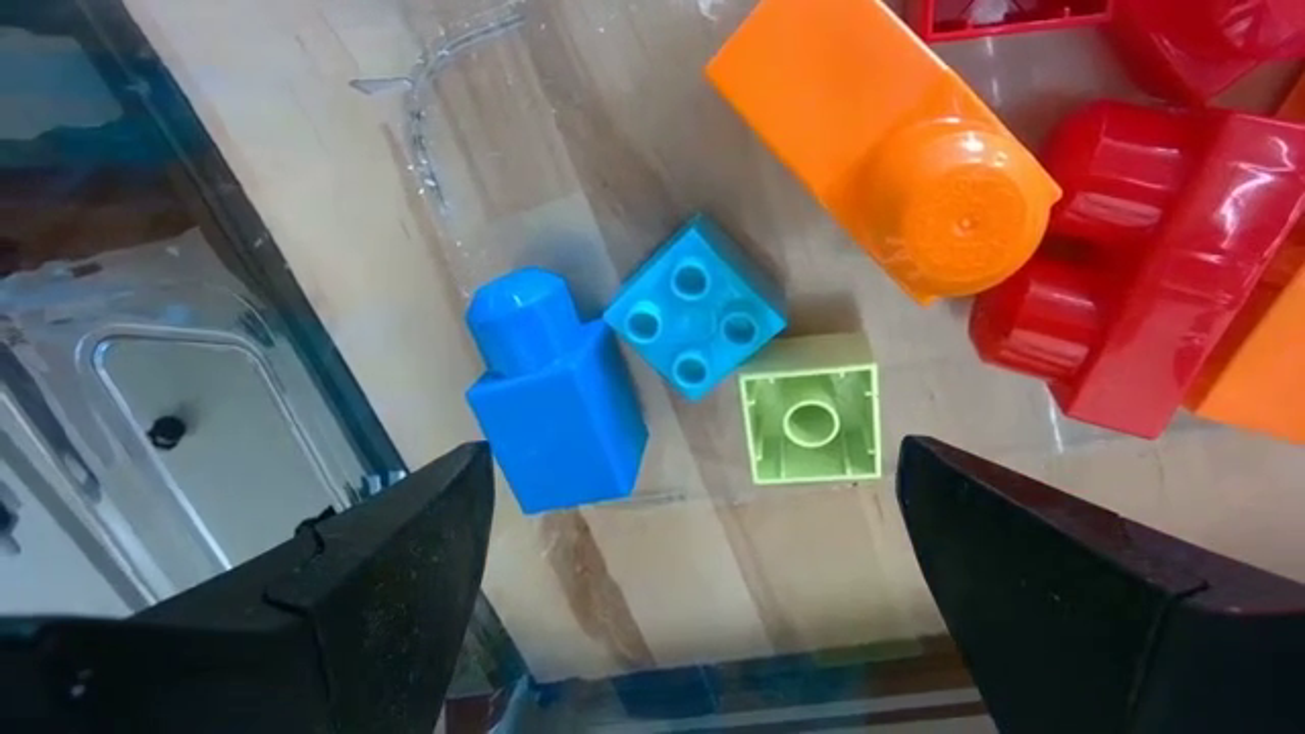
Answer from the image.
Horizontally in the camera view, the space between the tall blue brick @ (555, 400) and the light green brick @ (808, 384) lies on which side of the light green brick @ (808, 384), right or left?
left
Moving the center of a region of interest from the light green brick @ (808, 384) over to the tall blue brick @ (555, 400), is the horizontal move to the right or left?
left
